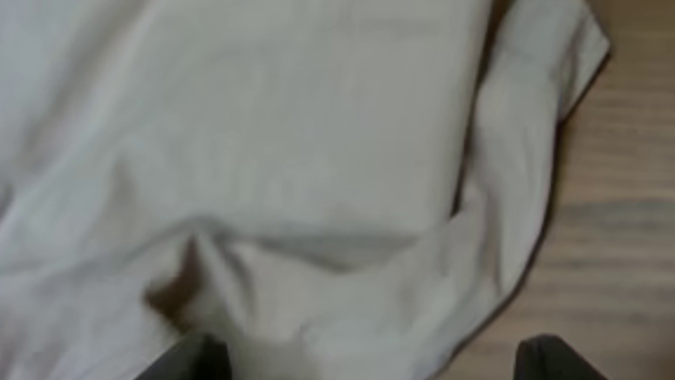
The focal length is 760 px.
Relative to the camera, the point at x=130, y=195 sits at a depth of 11.8 in.
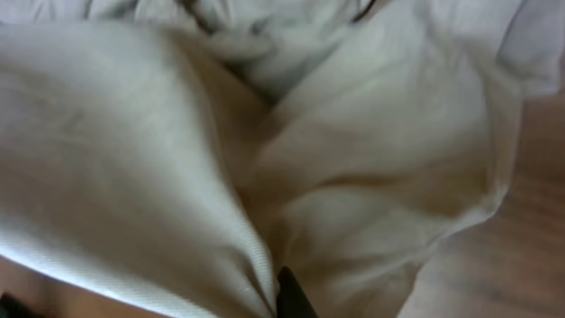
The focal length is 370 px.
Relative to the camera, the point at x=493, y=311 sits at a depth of 8.9 in.
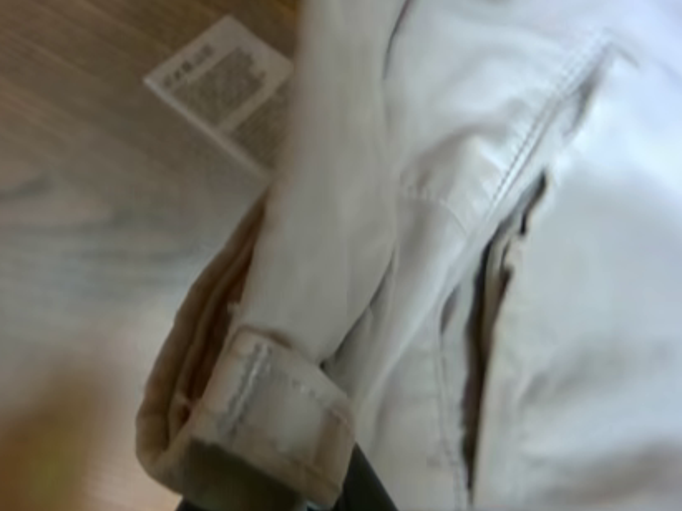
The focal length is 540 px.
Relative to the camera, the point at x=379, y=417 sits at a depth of 7.8 in.
